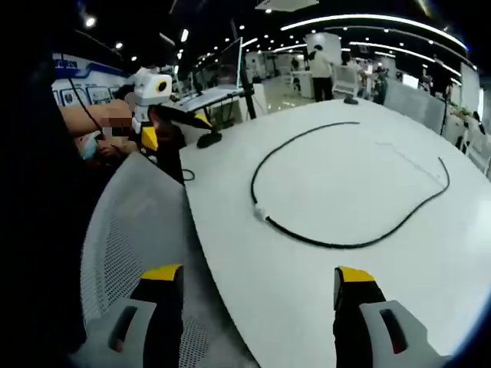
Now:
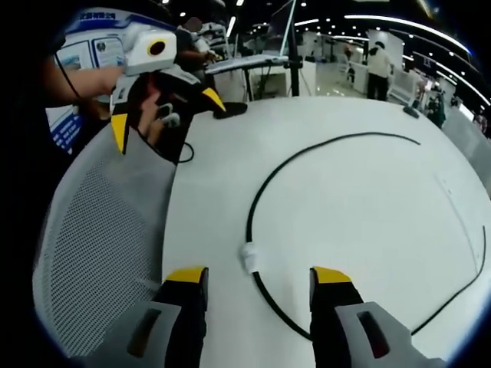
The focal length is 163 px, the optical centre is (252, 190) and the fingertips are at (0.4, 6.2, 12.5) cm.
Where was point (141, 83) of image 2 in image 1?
[148, 113]
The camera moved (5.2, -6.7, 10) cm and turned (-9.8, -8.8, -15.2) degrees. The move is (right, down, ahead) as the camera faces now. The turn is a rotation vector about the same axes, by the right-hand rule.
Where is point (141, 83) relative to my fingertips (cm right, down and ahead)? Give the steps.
In image 1: (148, 113)
Lens distortion: too large to triangulate
Estimated depth ≈ 15.3 cm
Right of the camera ≈ -15.8 cm
Down from the camera ≈ -15.2 cm
From the fingertips = (right, down, depth) - fingertips = (-15.8, -15.2, 15.3) - (0.4, 6.2, 12.5) = (-16.2, -21.4, 2.8) cm
Would the fingertips close on that exact spot? no
